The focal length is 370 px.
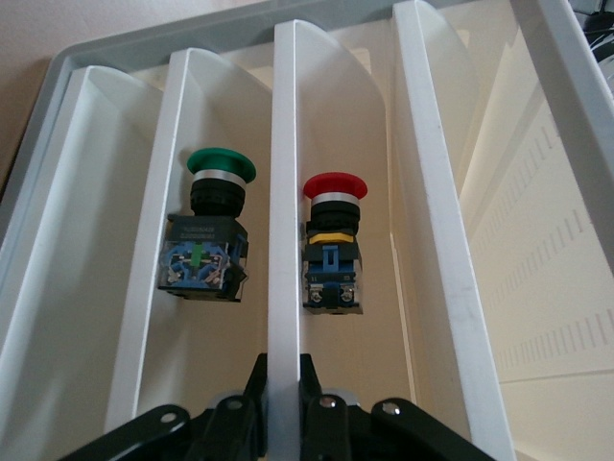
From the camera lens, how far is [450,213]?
0.145 m

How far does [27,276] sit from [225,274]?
97mm

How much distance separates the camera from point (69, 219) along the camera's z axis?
20.7 centimetres

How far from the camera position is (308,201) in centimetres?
20.9

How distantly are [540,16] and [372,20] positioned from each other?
0.083 metres

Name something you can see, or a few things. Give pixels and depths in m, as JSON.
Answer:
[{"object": "red-capped button", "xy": [333, 240], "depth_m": 0.190}, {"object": "green-capped button", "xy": [213, 226], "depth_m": 0.186}]

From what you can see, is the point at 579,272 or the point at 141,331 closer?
the point at 141,331

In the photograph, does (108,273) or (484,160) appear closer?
(108,273)

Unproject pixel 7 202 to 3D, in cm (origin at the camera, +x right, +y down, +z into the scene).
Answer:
(-15.9, -1.7, 19.3)

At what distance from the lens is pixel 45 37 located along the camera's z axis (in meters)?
0.231

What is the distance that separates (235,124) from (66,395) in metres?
0.193

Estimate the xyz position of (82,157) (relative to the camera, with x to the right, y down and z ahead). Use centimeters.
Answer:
(-13.6, -4.6, 22.1)

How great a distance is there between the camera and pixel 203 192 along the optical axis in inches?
7.56

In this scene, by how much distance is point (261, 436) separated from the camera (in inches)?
5.06

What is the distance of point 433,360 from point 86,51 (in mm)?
265

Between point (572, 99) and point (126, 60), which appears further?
point (126, 60)

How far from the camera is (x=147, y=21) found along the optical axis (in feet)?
1.131

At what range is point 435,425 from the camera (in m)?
0.104
